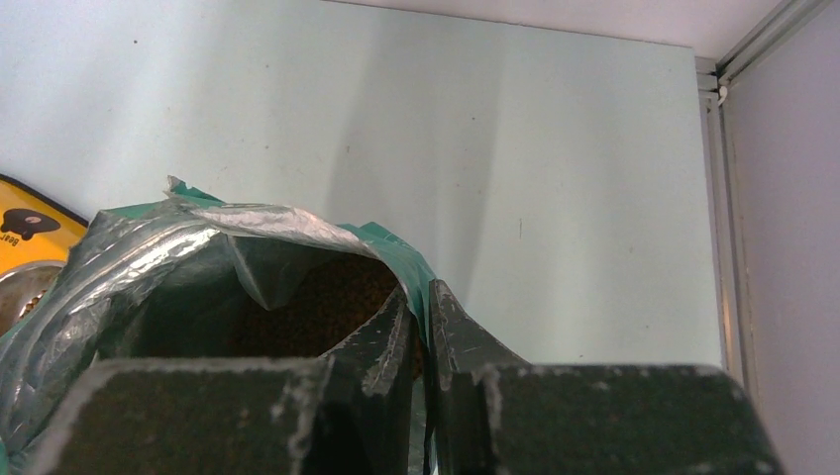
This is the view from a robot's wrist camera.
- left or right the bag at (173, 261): left
